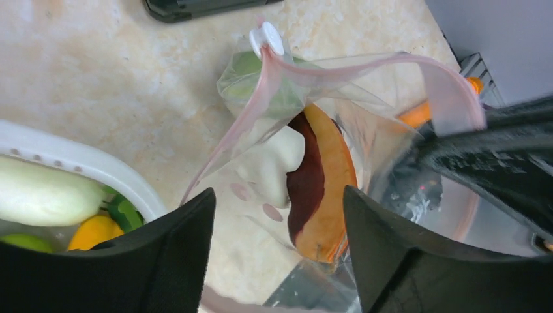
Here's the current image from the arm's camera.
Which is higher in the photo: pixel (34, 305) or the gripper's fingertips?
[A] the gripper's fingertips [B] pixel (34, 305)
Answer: A
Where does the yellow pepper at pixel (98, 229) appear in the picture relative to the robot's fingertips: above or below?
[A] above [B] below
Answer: B
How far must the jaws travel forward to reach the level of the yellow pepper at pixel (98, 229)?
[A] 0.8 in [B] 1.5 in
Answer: B
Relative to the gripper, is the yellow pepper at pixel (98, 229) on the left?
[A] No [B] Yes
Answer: B
